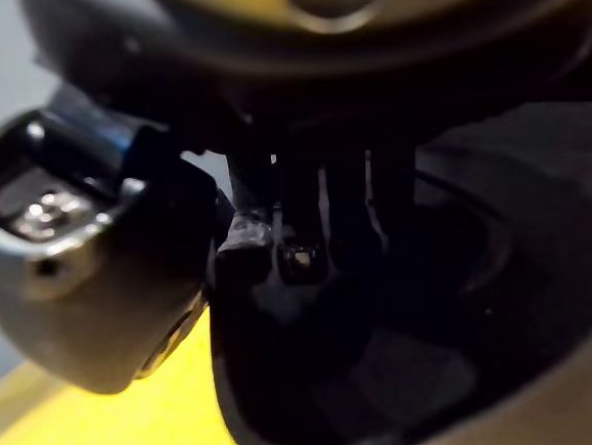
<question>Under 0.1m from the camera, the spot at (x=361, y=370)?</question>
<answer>Yep.</answer>
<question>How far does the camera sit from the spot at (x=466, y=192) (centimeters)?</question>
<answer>Around 12.3cm.</answer>
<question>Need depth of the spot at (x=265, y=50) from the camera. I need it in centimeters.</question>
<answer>Around 4.6cm.</answer>
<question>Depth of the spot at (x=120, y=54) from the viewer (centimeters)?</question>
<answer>Around 4.7cm.</answer>
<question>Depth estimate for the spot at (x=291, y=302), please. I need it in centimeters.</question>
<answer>Around 9.2cm.</answer>
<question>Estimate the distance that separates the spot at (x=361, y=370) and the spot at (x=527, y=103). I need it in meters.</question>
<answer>Around 0.152m.</answer>
